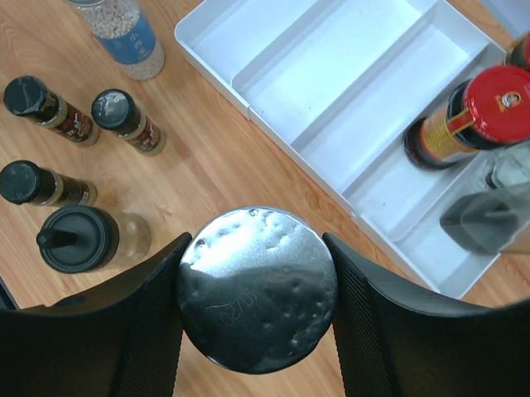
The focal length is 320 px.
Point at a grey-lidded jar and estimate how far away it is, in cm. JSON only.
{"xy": [117, 113], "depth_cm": 29.8}
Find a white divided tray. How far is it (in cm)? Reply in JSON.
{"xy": [334, 76], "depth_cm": 40.7}
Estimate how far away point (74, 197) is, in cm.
35.2
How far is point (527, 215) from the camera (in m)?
0.265
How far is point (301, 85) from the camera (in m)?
0.405
